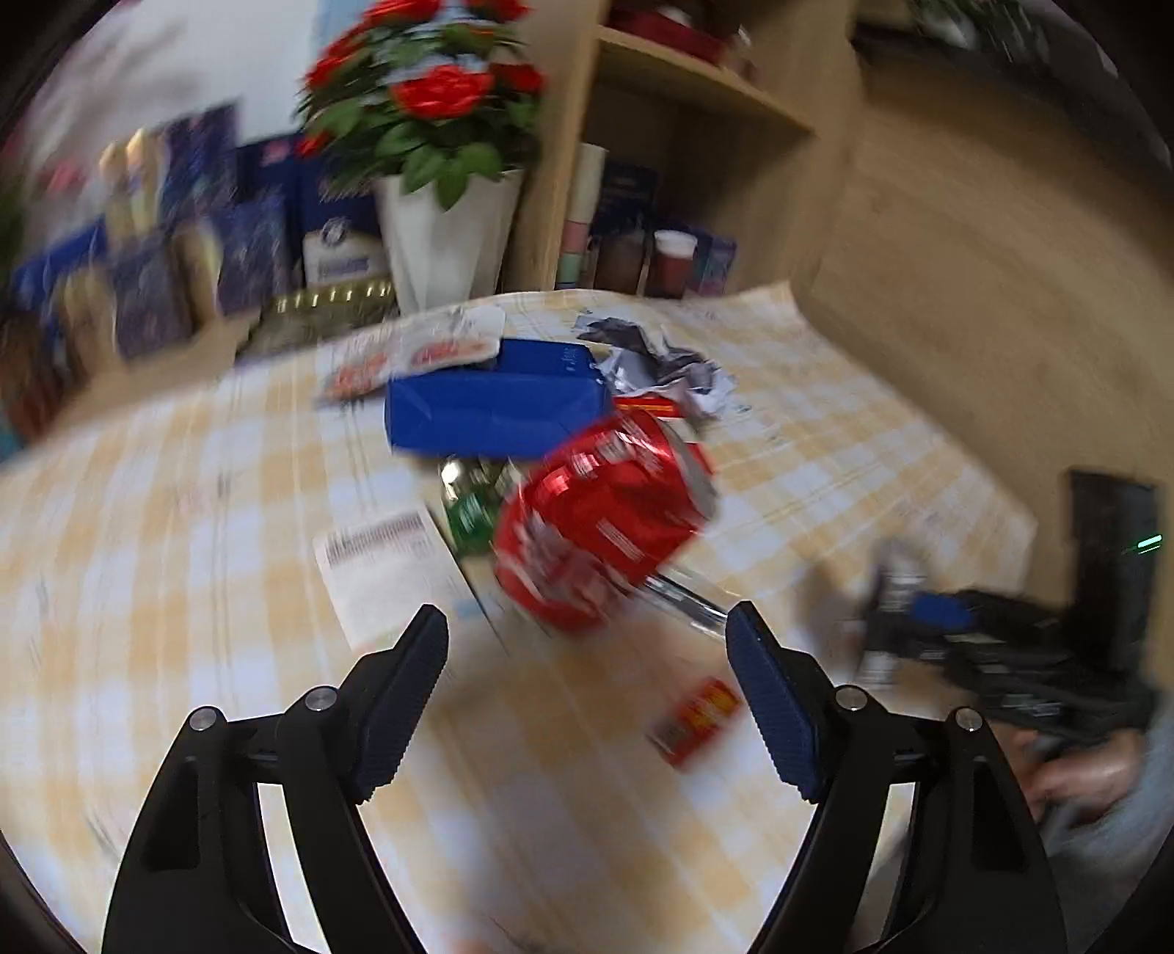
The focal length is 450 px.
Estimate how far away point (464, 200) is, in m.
0.382
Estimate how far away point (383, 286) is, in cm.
56.4
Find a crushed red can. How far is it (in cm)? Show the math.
Position in the image: (596, 518)
Endpoints: (513, 599), (680, 438)
Apparent size = √((680 − 513)² + (599 − 438)²) = 232 px
Actual size ≈ 9.4 cm
Distance from the camera = focal length × actual size ÷ apparent size = 450 × 9.4 ÷ 232 = 18.2 cm
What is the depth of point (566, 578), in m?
0.177
